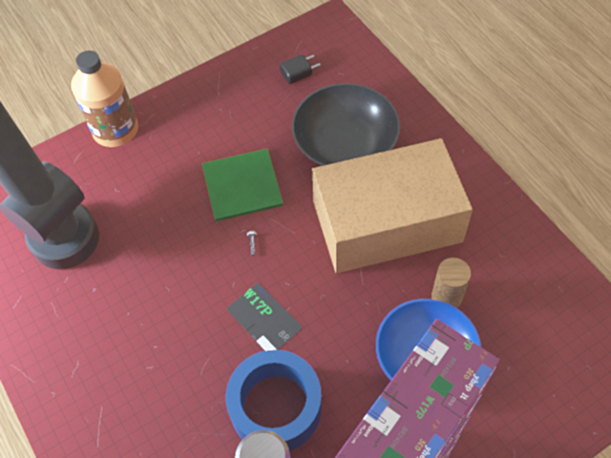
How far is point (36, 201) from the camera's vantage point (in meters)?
0.91

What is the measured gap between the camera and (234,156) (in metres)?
1.08

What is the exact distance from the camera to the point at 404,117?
112.0cm

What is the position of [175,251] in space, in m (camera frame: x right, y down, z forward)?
(-0.172, 0.030, 1.022)

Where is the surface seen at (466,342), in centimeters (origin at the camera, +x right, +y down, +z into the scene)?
(13.1, 9.2, 62.8)

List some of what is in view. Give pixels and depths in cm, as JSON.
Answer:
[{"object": "bottle", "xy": [103, 100], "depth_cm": 102.5}, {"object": "box", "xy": [390, 205], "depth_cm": 94.9}]

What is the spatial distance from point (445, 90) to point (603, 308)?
1.06 meters

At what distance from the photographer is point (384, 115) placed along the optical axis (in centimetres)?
109.3

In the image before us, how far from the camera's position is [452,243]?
101.0cm

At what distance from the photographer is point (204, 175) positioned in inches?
42.19

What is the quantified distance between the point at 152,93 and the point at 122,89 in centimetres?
11.5

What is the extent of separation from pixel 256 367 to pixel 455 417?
13.29 inches

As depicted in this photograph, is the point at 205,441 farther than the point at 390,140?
No

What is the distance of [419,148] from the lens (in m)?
0.99

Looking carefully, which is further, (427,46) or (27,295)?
(427,46)

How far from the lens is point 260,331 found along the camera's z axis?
96.0cm

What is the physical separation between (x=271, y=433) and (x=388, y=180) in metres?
0.36
